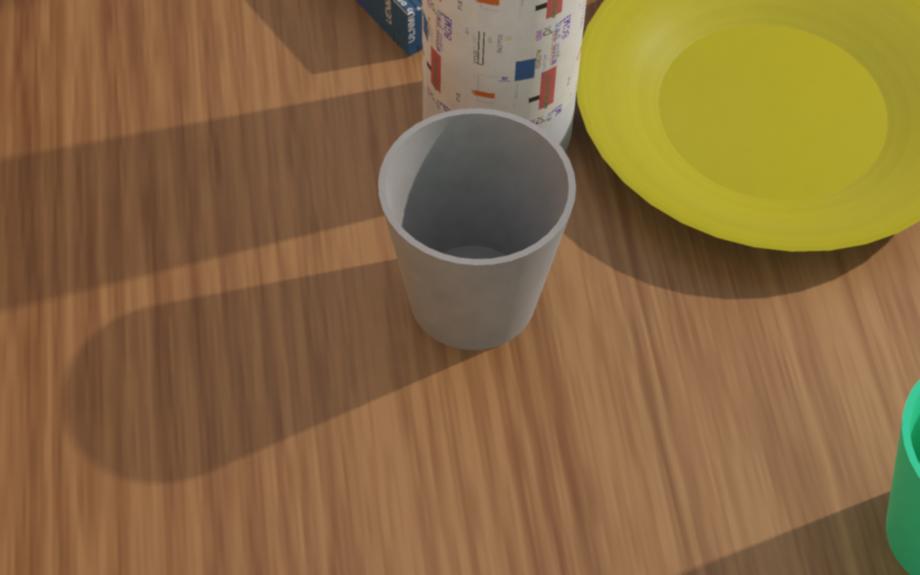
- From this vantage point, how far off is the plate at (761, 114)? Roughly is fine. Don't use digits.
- eight hundred seventy-three millimetres
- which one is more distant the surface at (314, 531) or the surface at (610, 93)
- the surface at (610, 93)
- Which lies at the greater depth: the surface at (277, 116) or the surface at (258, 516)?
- the surface at (277, 116)
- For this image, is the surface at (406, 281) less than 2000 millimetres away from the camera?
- yep
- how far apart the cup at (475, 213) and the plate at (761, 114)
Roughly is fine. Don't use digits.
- one hundred sixty-nine millimetres
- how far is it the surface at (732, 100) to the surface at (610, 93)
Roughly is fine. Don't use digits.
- sixty-five millimetres
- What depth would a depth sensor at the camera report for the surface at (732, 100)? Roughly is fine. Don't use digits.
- eight hundred seventy-eight millimetres
